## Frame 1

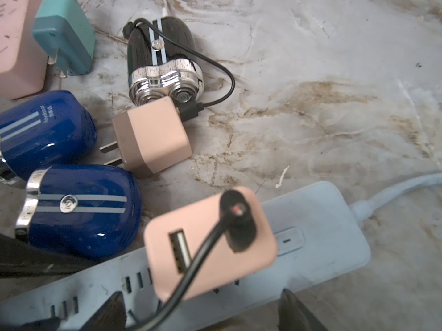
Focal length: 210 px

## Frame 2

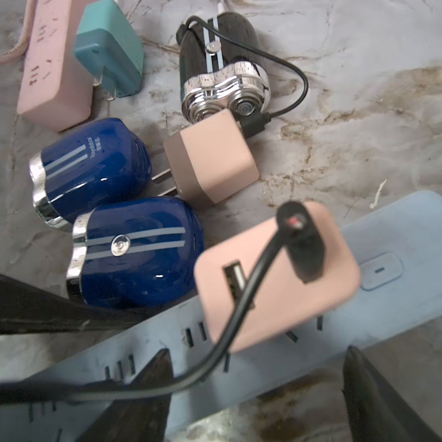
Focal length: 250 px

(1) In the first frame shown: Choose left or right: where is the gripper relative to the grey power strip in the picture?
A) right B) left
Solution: B
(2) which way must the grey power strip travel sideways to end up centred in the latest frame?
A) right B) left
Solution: B
